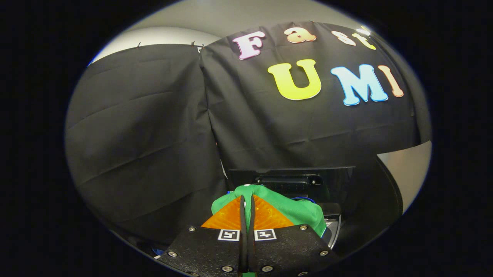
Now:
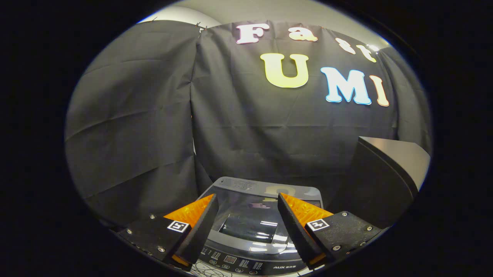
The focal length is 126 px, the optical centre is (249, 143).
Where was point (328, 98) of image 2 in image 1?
[346, 102]
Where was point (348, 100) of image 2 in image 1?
[366, 99]
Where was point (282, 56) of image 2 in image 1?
[289, 65]
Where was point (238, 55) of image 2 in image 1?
[246, 73]
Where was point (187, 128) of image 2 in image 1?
[214, 154]
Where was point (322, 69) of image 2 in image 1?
[332, 71]
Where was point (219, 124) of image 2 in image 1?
[244, 147]
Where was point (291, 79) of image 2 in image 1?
[304, 89]
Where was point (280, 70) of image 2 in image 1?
[291, 82]
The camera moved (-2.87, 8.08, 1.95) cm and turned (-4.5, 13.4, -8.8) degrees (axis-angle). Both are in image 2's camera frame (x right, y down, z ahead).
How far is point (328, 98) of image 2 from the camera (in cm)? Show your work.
In image 1: (346, 102)
Lens distortion: too large to triangulate
Depth by eye ≈ 64.5 cm
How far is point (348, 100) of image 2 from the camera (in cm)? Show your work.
In image 1: (366, 99)
Lens distortion: too large to triangulate
Depth by eye ≈ 58.9 cm
